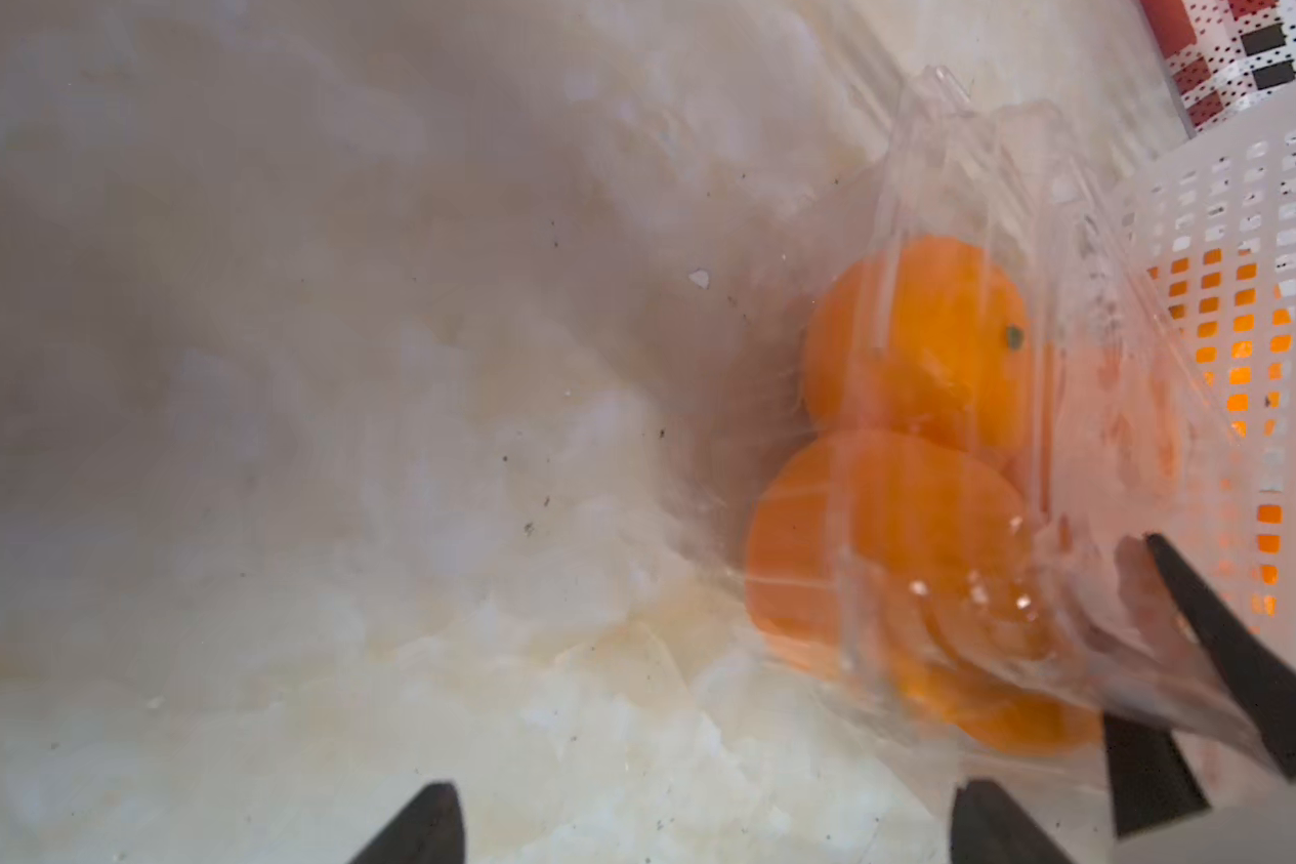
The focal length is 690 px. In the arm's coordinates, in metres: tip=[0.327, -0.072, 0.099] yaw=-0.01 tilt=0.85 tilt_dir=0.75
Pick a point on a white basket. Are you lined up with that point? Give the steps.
White basket: pixel (1271, 217)
Where the gripper would land if it went straight down: (474, 684)
Offset right in the image ≈ 0.293 m
Offset up in the image ≈ 0.144 m
Image right, in the arm's axes = (cos(yaw), sin(yaw)) = (cos(-0.01), sin(-0.01)) = (1.000, -0.010)
Image up, in the arm's axes = (-sin(yaw), cos(yaw)) = (0.010, 1.000)
Move = offset right × image right + offset up × image up = 0.293 × (1.000, -0.010) + 0.144 × (0.010, 1.000) = (0.294, 0.141) m
New position = tip + move = (0.327, -0.072) + (0.294, 0.141) = (0.621, 0.069) m
Distance to move = √(0.294² + 0.141²) = 0.326 m
Lined up (within 0.02 m)? 0.326 ≥ 0.02, so no
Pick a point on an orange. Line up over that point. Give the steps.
Orange: pixel (923, 350)
Where the gripper would land if it went straight down: (474, 684)
Offset right in the image ≈ 0.095 m
Offset up in the image ≈ 0.075 m
Image right, in the arm's axes = (cos(yaw), sin(yaw)) = (cos(-0.01), sin(-0.01)) = (1.000, -0.010)
Image up, in the arm's axes = (-sin(yaw), cos(yaw)) = (0.010, 1.000)
Move = offset right × image right + offset up × image up = 0.095 × (1.000, -0.010) + 0.075 × (0.010, 1.000) = (0.096, 0.074) m
New position = tip + move = (0.327, -0.072) + (0.096, 0.074) = (0.423, 0.002) m
Distance to move = √(0.096² + 0.074²) = 0.121 m
Already lined up (within 0.02 m)? 0.121 ≥ 0.02, so no
